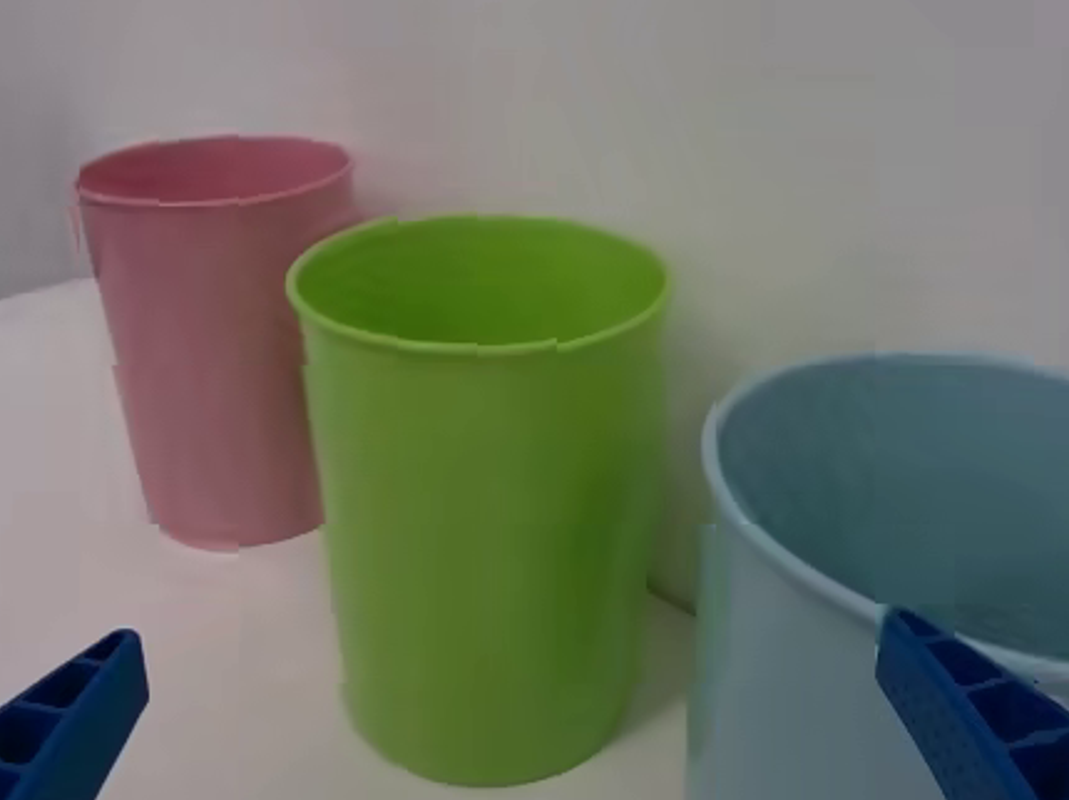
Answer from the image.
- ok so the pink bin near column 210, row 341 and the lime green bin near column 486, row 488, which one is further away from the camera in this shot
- The pink bin
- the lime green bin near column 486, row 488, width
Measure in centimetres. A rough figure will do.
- 14 cm
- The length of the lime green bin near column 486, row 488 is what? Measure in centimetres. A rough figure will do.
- 26 cm
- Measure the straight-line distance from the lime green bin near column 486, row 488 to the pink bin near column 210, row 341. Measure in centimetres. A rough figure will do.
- 25 cm
